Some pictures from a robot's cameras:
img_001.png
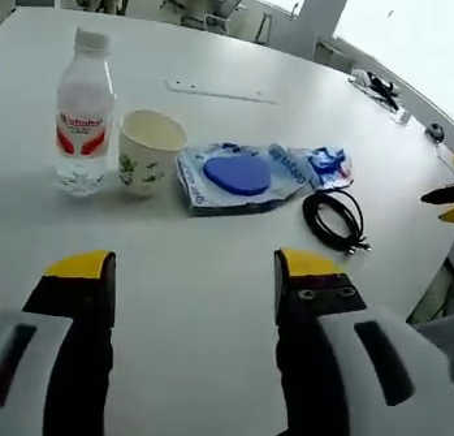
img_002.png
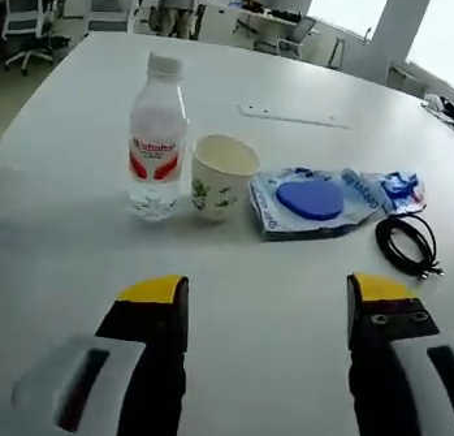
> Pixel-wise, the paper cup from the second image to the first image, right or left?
left
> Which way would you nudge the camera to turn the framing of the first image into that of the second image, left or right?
left
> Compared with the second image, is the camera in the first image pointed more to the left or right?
right
